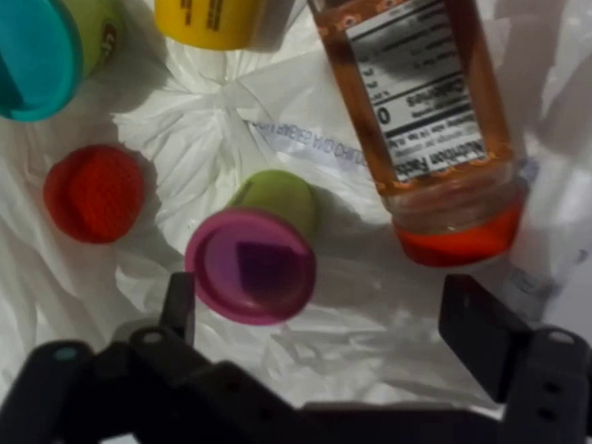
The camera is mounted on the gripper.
Q1. So how far away from us is the pink-lidded tub at x=252, y=266 in this picture?
A. 82 mm B. 38 mm C. 178 mm
A1. C

Q2. nearer the camera? the brown sauce bottle at x=418, y=100 or the red strawberry toy at x=96, y=194
A. the red strawberry toy B. the brown sauce bottle
A2. B

Q3. The red strawberry toy at x=96, y=194 less wide than 80 mm?
A. No B. Yes
A3. B

